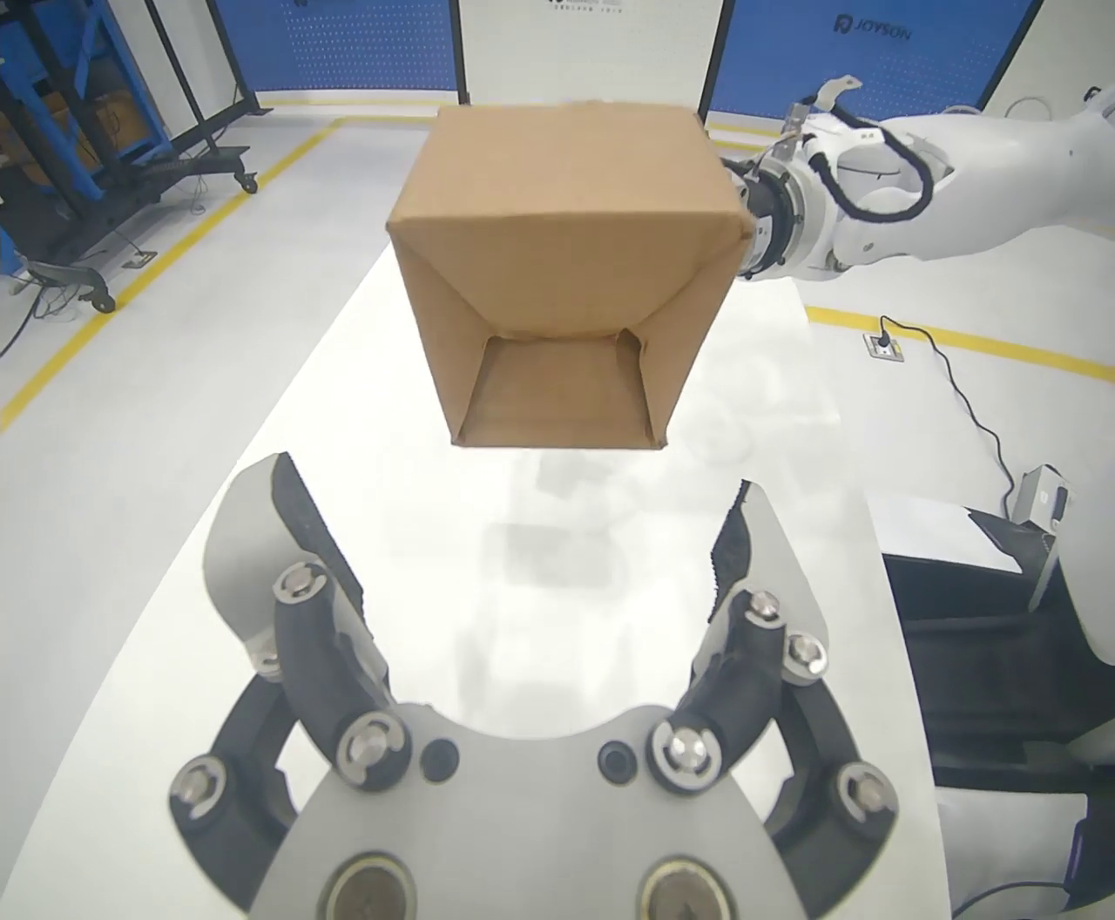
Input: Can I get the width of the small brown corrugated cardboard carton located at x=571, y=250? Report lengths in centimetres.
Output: 8
